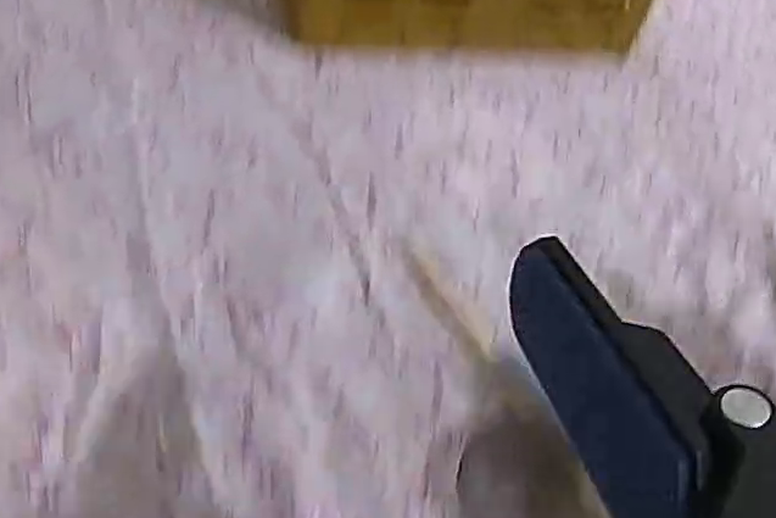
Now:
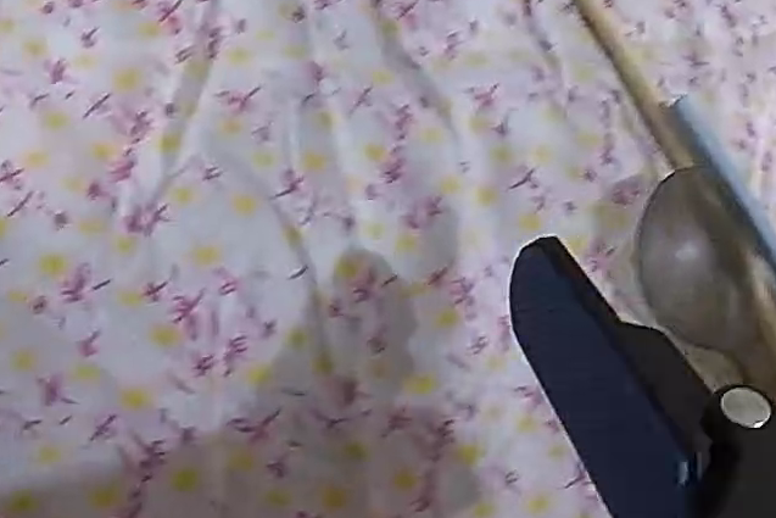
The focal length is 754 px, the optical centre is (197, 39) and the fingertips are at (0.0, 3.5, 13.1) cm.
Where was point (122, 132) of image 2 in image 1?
[31, 431]
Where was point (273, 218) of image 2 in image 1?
[149, 492]
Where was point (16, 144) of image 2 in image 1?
out of view
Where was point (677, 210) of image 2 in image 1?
[502, 443]
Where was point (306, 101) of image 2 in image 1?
[172, 398]
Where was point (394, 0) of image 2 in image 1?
[245, 304]
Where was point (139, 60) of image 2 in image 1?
[42, 374]
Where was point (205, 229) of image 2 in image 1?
[97, 503]
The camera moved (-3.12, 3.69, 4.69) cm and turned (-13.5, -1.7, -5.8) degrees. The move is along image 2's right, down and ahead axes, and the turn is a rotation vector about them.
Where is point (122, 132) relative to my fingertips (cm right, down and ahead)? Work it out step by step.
In image 1: (31, 431)
Lens distortion: too large to triangulate
Depth by eye ≈ 14.9 cm
Right of the camera = (x - centre x) · depth / focal length = (122 - 197) · 14.9 / 754 = -1.5 cm
Down from the camera = (y - centre y) · depth / focal length = (132 - 39) · 14.9 / 754 = 1.8 cm
From the fingertips = (right, down, depth) - fingertips = (-1.5, 1.8, 14.9) - (0.0, 3.5, 13.1) = (-1.5, -1.7, 1.8) cm
If I closed now, would that point be between the fingertips? no
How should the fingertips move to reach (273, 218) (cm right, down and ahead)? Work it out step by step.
In image 1: (149, 492)
Lens distortion: too large to triangulate
Depth by eye ≈ 14.2 cm
Right of the camera = (x - centre x) · depth / focal length = (273 - 197) · 14.2 / 754 = 1.4 cm
Down from the camera = (y - centre y) · depth / focal length = (218 - 39) · 14.2 / 754 = 3.4 cm
From the fingertips = (right, down, depth) - fingertips = (1.4, 3.4, 14.2) - (0.0, 3.5, 13.1) = (1.4, -0.1, 1.1) cm
If I closed now, would that point be between the fingertips? maybe
